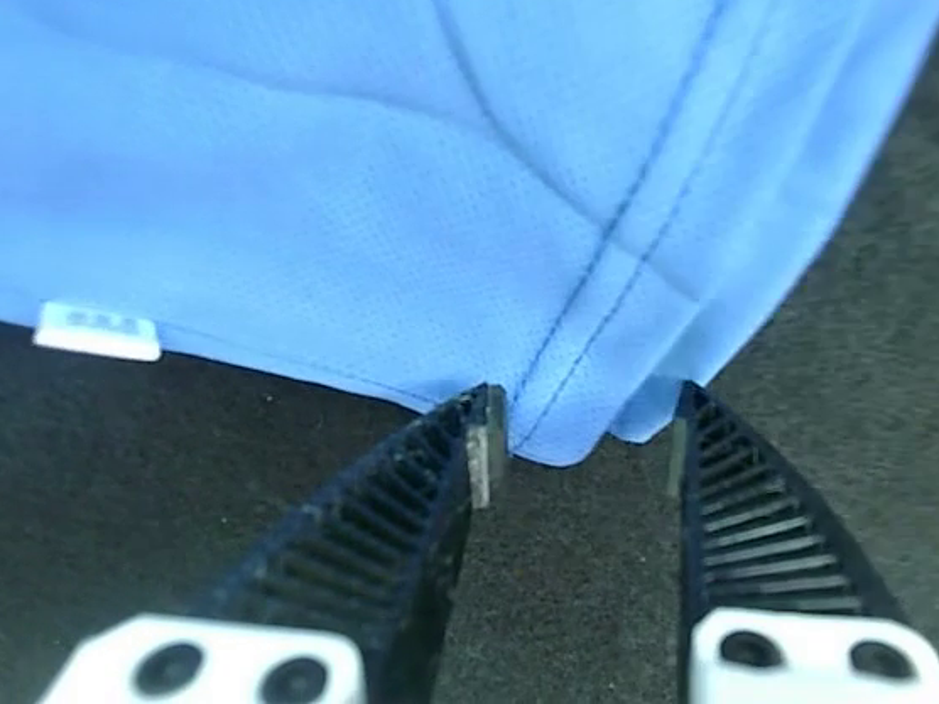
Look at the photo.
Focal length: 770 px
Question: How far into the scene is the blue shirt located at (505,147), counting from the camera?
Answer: ~12.5 cm.

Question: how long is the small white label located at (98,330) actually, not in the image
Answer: ~2.0 cm.

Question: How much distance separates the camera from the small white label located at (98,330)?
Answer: ~13.3 cm.

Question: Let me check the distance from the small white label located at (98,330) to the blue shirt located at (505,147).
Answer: ~7.7 cm.

